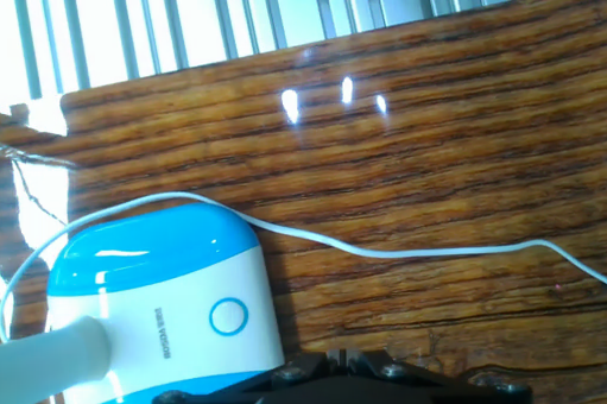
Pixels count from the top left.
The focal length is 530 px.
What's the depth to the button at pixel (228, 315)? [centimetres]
approx. 37.0 centimetres
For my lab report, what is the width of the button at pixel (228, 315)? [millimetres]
approx. 25 millimetres
